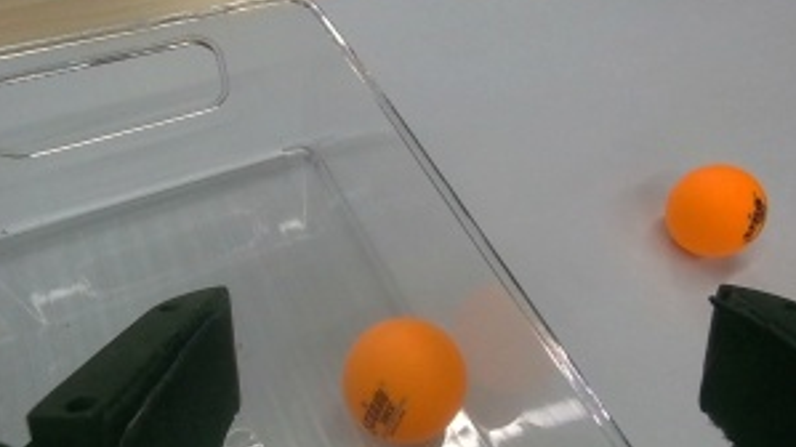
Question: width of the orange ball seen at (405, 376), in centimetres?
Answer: About 3.8 centimetres

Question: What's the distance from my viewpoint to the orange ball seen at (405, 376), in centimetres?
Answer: About 17.3 centimetres

